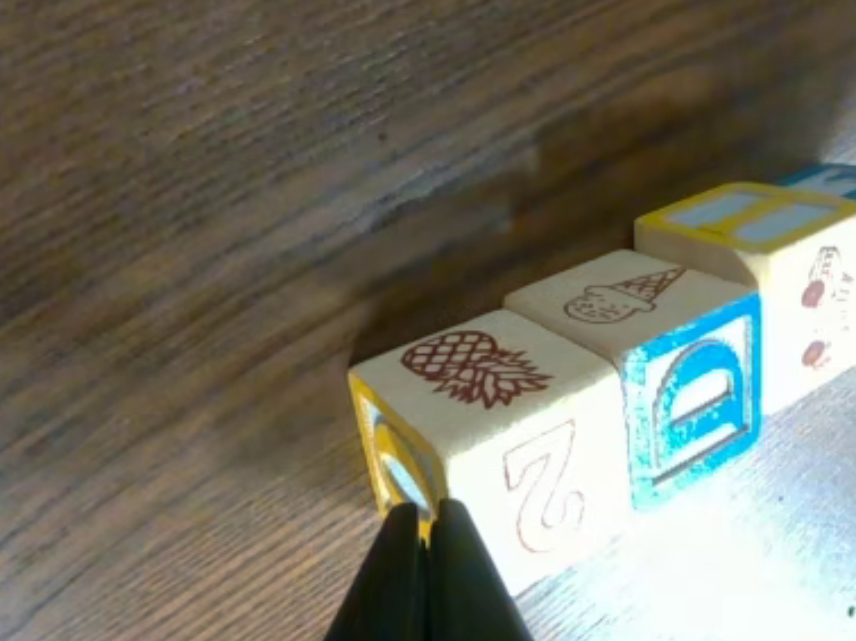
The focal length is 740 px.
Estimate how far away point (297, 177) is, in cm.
10.6
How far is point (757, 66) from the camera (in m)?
0.147
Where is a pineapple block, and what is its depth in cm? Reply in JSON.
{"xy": [490, 402], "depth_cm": 10.0}
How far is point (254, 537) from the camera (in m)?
0.117
